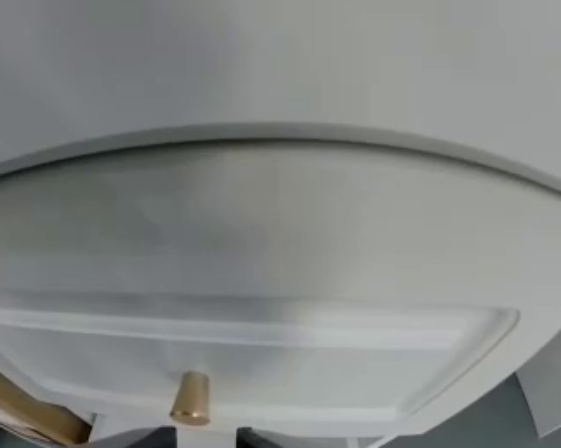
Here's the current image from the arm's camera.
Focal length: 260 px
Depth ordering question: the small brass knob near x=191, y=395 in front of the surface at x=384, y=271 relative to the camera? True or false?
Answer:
false
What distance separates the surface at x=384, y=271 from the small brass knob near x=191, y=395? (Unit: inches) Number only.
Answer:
4.1
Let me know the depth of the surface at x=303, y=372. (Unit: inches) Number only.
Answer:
4.4
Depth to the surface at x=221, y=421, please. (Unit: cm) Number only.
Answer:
14.5
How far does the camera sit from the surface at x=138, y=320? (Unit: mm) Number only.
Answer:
86
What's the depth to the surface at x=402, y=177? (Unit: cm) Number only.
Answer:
6.2
